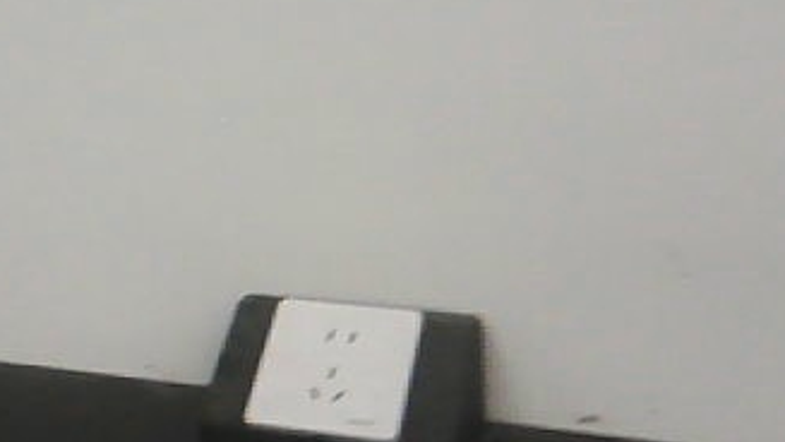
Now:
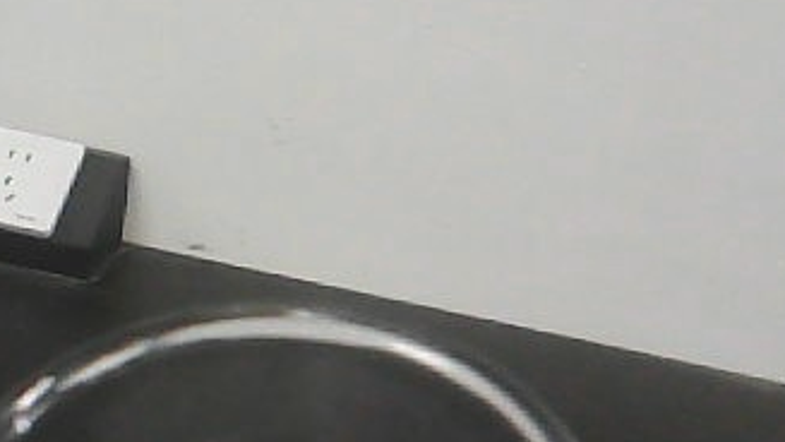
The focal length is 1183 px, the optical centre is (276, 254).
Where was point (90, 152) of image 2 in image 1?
[428, 319]
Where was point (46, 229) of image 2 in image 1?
[390, 436]
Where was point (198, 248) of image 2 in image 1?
[591, 421]
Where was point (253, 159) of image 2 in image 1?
[647, 300]
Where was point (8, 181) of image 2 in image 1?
[332, 374]
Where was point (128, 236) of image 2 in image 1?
[493, 415]
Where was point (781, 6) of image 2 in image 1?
out of view
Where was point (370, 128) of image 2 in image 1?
out of view
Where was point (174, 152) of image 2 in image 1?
[536, 302]
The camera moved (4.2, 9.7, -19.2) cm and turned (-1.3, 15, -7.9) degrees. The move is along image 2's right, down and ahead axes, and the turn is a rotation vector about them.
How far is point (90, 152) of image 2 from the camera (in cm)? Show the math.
Same point in image 1: (428, 319)
Lens distortion: small
Corrected for the turn = (428, 319) rotated by (1.3, -15, 7.9) degrees = (109, 291)
Parallax in y = 291 - 152 = 139 px
Pixels from centre = 291 - 254 = 37 px
Depth = (focal length * move down - pixels from centre * move ahead) / parallax = (1183 * 9.7 - 37 * (-19.2)) / 139 = (11475.1 - (-710.4)) / 139 = 12185.5 / 139 = 87.7 cm
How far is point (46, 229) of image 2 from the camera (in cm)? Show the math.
Same point in image 1: (390, 436)
Lens distortion: small
Corrected for the turn = (390, 436) rotated by (1.3, -15, 7.9) degrees = (55, 403)
Parallax in y = 403 - 229 = 174 px
Pixels from centre = 403 - 254 = 149 px
Depth = (focal length * move down - pixels from centre * move ahead) / parallax = (1183 * 9.7 - 149 * (-19.2)) / 174 = (11475.1 - (-2860.8)) / 174 = 14335.9 / 174 = 82.4 cm
